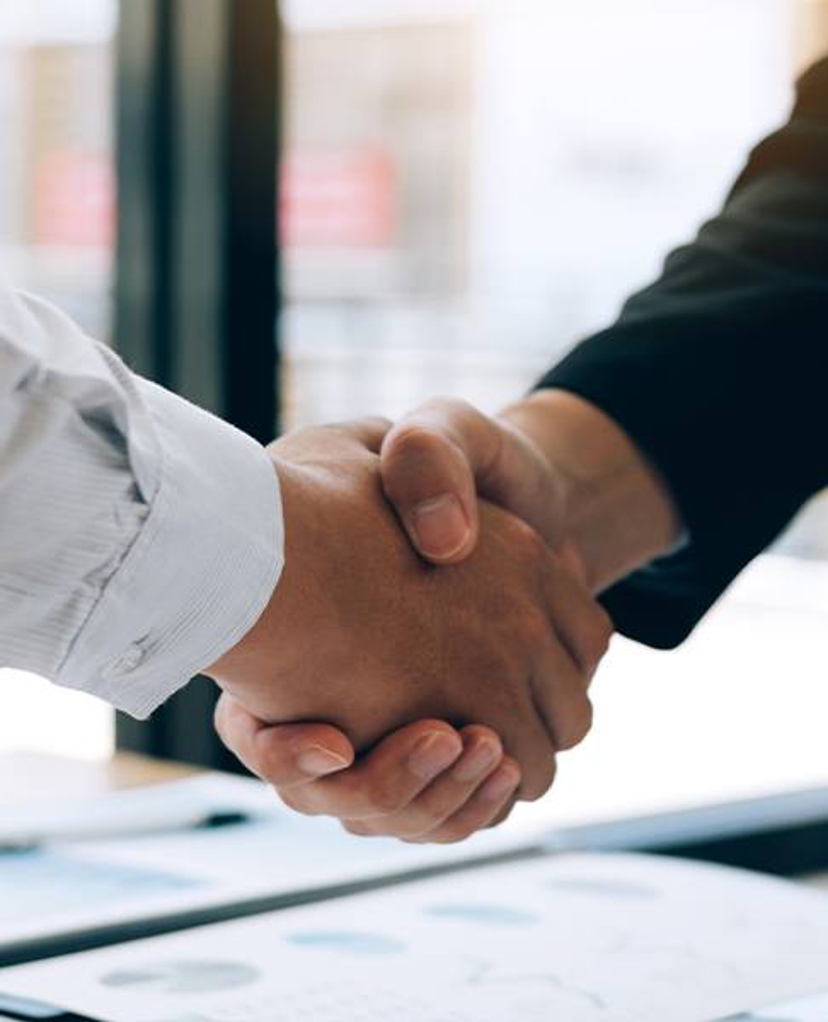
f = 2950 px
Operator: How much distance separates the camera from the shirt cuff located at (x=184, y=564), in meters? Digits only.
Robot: 0.949
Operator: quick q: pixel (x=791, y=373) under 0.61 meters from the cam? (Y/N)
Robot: N
